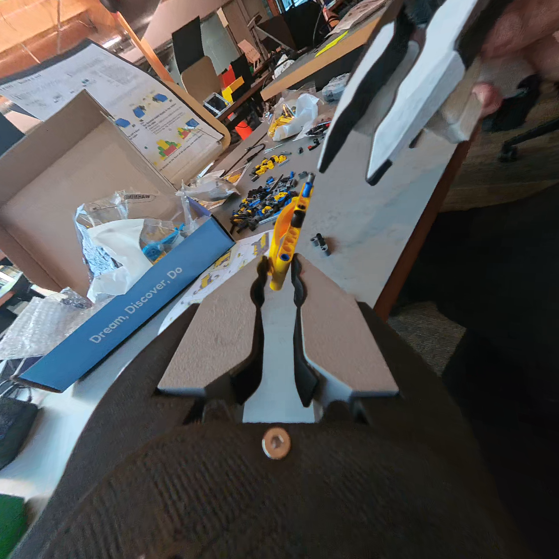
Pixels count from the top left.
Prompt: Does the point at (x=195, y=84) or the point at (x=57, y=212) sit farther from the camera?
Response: the point at (x=195, y=84)

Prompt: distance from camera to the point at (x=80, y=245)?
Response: 0.474 m

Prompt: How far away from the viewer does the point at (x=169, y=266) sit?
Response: 0.325 m

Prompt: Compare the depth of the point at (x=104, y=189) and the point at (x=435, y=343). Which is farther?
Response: the point at (x=435, y=343)

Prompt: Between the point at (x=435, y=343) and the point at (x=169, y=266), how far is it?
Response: 0.816 m

